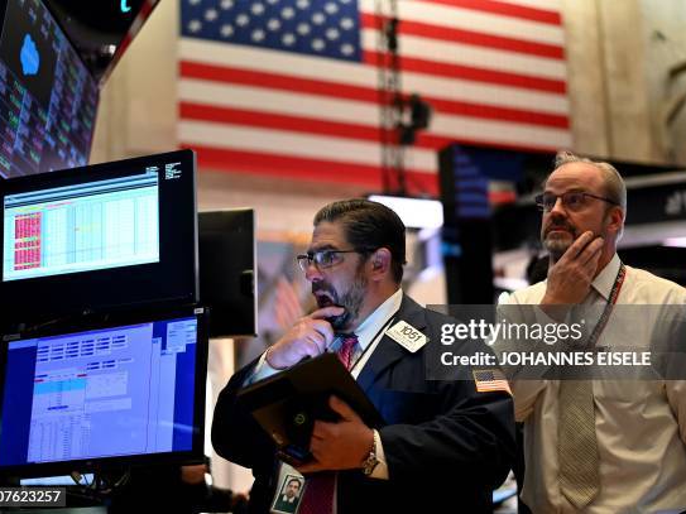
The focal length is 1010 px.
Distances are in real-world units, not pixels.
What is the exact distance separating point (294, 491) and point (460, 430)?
1.28 ft

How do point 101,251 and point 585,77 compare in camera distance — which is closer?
point 101,251

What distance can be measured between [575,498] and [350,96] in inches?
301

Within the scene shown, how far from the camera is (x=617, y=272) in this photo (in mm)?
2863

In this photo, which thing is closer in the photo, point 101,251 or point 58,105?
point 101,251

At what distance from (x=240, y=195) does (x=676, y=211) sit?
402 centimetres

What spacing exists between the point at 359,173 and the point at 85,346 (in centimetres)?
753

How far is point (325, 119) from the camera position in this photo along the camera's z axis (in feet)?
32.0

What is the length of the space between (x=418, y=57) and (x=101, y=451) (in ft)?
27.6

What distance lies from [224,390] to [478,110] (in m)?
8.27

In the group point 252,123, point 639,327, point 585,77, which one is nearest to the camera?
point 639,327

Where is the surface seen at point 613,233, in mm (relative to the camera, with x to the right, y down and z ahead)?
(785, -70, 2918)

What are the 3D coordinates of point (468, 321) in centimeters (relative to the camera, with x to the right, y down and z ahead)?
(31, 16, 253)

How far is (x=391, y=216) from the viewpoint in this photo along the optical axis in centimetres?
256

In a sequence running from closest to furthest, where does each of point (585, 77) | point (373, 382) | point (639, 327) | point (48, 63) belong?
point (373, 382), point (639, 327), point (48, 63), point (585, 77)

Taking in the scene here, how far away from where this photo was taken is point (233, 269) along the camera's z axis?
10.7 feet

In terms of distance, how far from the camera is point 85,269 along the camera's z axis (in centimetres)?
265

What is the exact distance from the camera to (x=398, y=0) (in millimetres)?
10337

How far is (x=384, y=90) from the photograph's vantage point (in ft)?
32.6

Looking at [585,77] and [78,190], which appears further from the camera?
[585,77]

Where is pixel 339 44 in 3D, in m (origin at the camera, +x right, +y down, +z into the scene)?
(-0.04, -2.08, 9.88)

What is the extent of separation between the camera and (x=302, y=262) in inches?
103

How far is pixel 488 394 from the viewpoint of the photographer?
7.41 feet
